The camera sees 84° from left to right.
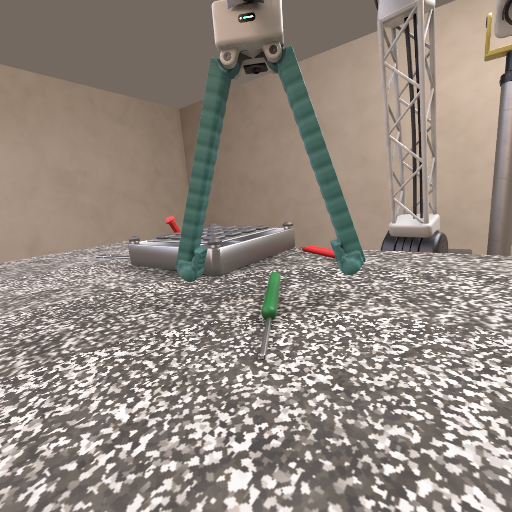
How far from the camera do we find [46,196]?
3.095 meters

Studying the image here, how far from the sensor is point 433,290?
1.231 feet

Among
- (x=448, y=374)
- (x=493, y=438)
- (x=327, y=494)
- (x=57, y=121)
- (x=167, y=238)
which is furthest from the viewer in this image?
(x=57, y=121)

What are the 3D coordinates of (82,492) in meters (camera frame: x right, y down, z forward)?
(-0.088, 0.120, 0.143)

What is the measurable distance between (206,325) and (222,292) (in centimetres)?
11.5

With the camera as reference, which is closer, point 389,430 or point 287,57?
point 389,430

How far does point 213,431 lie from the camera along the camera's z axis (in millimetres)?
174

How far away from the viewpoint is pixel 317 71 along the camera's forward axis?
10.141 feet

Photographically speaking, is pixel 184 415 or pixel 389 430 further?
pixel 184 415

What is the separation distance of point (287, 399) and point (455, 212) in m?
3.091

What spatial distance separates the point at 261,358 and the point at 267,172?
145.05 inches

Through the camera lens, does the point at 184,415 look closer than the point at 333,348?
Yes

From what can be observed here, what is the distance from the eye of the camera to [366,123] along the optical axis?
9.557 ft

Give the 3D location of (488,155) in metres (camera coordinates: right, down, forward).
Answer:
(1.990, -0.860, 2.411)

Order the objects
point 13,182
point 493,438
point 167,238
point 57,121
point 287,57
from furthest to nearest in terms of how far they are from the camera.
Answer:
point 57,121 → point 13,182 → point 167,238 → point 287,57 → point 493,438

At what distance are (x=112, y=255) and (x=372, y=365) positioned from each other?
32.35 inches

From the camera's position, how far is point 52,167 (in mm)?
3125

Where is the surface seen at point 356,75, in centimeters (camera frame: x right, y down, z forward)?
(102.6, -184.2, 287.5)

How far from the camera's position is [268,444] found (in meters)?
0.162

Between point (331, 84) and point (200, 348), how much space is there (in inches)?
137.05

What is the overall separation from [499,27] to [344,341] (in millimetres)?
903

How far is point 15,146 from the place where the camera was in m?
2.861

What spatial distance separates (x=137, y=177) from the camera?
12.909 feet
